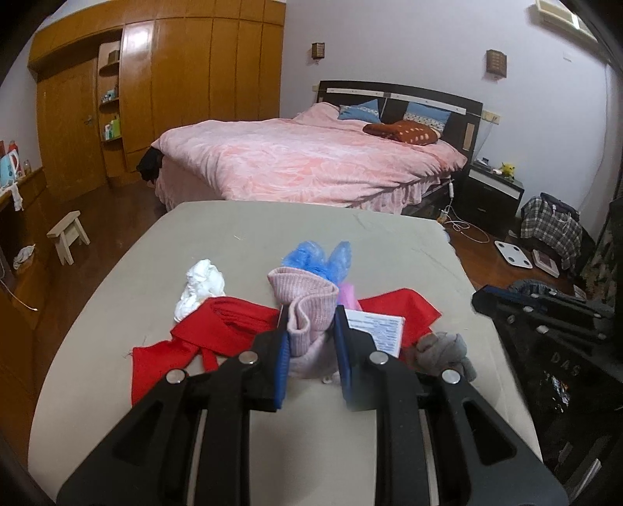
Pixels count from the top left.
Can you see the white crumpled tissue? Write 1 for yes and 0 for no.
Answer: 1
Distance of the spot at [252, 93] relative to the red cloth at [218, 327]? Answer in metres. Digits only.
Answer: 3.563
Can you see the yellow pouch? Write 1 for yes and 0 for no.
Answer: 0
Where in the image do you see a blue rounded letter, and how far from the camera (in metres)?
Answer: No blue rounded letter in view
Can you see the table? Write 1 for yes and 0 for no.
Answer: 1
